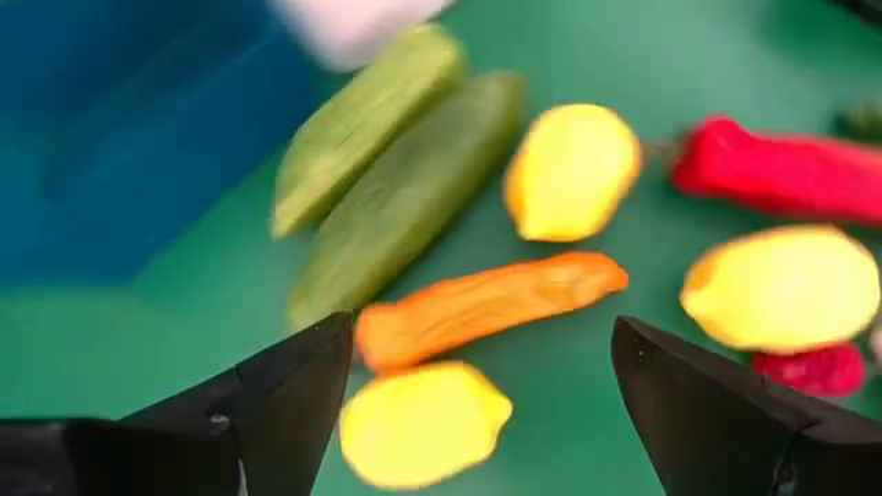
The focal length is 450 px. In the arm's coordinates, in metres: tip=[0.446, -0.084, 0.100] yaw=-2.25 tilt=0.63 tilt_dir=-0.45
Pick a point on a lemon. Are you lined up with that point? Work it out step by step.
Lemon: at (422, 419)
Spot straight below the gripper: (504, 349)
Error right in the image ≈ -0.030 m
Error up in the image ≈ -0.027 m
Image right, in the arm's axes = (cos(yaw), sin(yaw)) = (cos(-2.25), sin(-2.25)) = (-0.628, -0.778)
Image up, in the arm's axes = (-sin(yaw), cos(yaw)) = (0.778, -0.628)
Move = error right × image right + error up × image up = -0.030 × (-0.628, -0.778) + (-0.027) × (0.778, -0.628) = (-0.002, 0.040) m
Goal = tip + move = (0.446, -0.084) + (-0.002, 0.040) = (0.444, -0.044) m
Length of the move = √((-0.002)² + 0.040²) = 0.040 m
Lined up (within 0.02 m)? 0.040 ≥ 0.02, so no
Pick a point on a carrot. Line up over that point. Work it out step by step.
Carrot: at (483, 310)
Spot straight below the gripper: (504, 349)
Error right in the image ≈ -0.007 m
Error up in the image ≈ 0.014 m
Image right, in the arm's axes = (cos(yaw), sin(yaw)) = (cos(-2.25), sin(-2.25)) = (-0.628, -0.778)
Image up, in the arm's axes = (-sin(yaw), cos(yaw)) = (0.778, -0.628)
Move = error right × image right + error up × image up = -0.007 × (-0.628, -0.778) + 0.014 × (0.778, -0.628) = (0.015, -0.003) m
Goal = tip + move = (0.446, -0.084) + (0.015, -0.003) = (0.461, -0.087) m
Length of the move = √(0.015² + (-0.003)²) = 0.015 m
Lined up before moving (within 0.02 m)? 0.015 < 0.02, so yes
